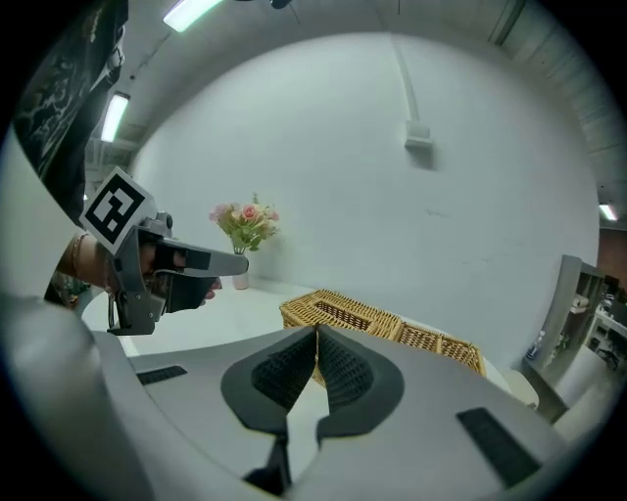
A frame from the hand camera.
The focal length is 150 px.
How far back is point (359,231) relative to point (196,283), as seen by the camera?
34.6 cm
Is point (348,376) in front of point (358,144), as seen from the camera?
Yes
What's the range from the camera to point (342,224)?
51.1 cm
